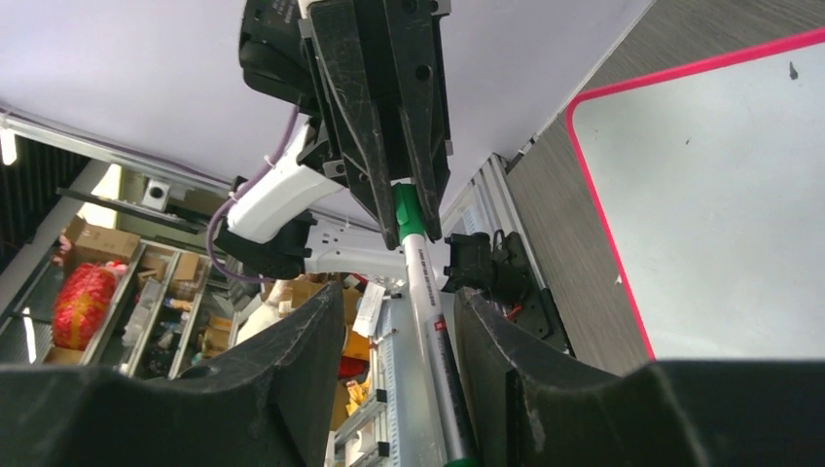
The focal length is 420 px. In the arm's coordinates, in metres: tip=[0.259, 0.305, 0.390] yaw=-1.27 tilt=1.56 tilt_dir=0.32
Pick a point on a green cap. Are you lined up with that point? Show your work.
Green cap: pixel (408, 208)
Going straight down, the gripper lands at: (410, 293)
Error right in the picture ≈ -0.006 m
Error up in the picture ≈ 0.048 m
Picture right, in the arm's axes = (cos(yaw), sin(yaw)) = (cos(-1.27), sin(-1.27)) = (0.296, -0.955)
Picture up, in the arm's axes = (-sin(yaw), cos(yaw)) = (0.955, 0.296)
Move = error right · picture right + error up · picture up = -0.006 · (0.296, -0.955) + 0.048 · (0.955, 0.296) = (0.044, 0.020) m
New position = tip + move = (0.259, 0.305) + (0.044, 0.020) = (0.303, 0.325) m
Distance to move = √(0.044² + 0.020²) = 0.048 m
Lined up (within 0.02 m)? 0.048 ≥ 0.02, so no
